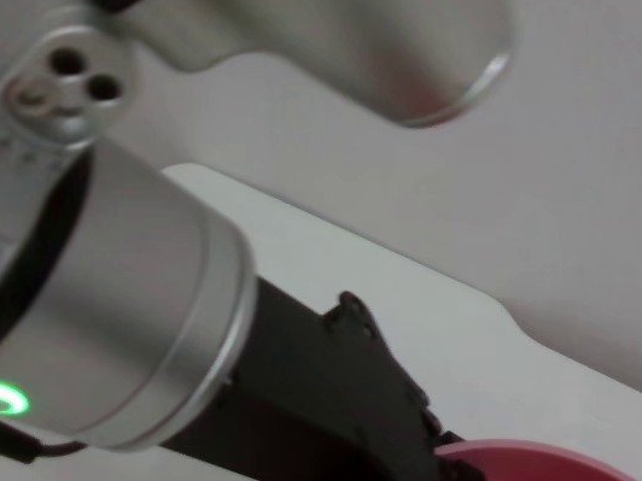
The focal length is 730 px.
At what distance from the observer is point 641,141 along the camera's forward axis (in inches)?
15.70

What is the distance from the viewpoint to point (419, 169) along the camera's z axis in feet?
1.721

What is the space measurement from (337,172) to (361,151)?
3.9 centimetres

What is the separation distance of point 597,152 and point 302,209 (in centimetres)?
29.5

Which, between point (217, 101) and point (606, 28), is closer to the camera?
point (606, 28)

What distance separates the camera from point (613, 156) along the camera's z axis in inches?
16.30

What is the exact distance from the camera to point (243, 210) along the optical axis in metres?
0.671

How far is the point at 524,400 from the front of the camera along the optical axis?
1.494 ft

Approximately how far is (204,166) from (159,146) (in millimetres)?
54

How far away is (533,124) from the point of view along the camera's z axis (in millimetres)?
441

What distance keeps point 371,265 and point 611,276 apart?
0.193 meters

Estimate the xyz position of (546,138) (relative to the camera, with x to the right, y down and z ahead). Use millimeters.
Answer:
(136, -62, 439)

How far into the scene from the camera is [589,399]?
454 mm

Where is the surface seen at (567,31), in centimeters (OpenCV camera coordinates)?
(13.5, -11.4, 39.8)

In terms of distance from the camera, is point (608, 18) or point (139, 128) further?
point (139, 128)

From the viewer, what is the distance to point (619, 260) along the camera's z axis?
44.6 centimetres

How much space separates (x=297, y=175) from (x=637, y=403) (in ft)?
1.053

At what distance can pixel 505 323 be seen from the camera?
522mm

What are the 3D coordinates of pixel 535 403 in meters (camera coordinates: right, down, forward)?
(0.134, 0.102, 0.454)

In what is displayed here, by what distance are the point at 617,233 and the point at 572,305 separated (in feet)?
0.237
